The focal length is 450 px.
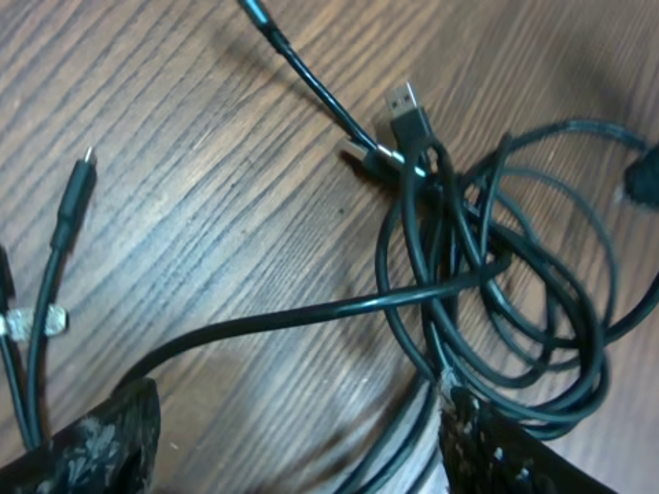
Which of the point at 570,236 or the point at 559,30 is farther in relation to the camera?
the point at 559,30

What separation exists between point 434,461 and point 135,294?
0.14 m

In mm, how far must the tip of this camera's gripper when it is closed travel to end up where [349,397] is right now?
98

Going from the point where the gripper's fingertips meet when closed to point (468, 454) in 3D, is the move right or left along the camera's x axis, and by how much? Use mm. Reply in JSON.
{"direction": "right", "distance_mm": 31}

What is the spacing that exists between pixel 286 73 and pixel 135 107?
7.1cm

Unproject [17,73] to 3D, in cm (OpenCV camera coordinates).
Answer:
(-12.8, -7.1, 17.5)

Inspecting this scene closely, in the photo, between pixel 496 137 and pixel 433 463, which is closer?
pixel 433 463

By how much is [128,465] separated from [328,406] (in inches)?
4.48

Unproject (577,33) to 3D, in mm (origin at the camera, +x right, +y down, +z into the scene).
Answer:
(147, -127, 271)

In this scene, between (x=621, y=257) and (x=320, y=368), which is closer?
(x=320, y=368)

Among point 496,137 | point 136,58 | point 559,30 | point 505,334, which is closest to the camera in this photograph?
point 136,58

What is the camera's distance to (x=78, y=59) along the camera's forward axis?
183 mm

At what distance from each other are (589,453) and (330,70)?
0.722 ft

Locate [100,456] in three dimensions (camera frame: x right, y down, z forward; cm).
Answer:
(-3.6, 3.3, 6.8)

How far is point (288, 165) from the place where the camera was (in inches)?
7.91

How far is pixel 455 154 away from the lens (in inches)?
8.97

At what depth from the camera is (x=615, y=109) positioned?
0.27 m

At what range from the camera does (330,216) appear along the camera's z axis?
0.20 meters

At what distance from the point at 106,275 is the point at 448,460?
0.456ft

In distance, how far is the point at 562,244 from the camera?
23.5 cm

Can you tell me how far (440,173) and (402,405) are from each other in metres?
0.10

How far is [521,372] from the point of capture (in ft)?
0.70

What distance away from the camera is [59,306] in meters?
0.16

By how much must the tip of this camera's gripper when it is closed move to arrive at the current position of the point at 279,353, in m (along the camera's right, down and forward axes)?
(-0.015, 0.010, 0.088)

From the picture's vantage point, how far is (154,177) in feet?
0.60

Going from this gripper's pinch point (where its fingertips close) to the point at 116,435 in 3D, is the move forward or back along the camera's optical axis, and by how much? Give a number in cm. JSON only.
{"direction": "back", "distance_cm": 2.3}

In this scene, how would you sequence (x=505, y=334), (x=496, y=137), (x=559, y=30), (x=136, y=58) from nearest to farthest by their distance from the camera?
(x=136, y=58), (x=505, y=334), (x=496, y=137), (x=559, y=30)
